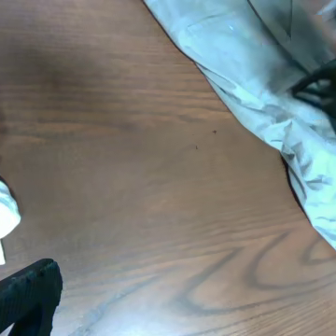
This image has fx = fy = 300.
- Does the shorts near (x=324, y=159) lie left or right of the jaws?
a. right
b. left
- a
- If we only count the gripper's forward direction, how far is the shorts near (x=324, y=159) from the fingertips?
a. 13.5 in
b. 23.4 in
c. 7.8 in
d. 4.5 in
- a
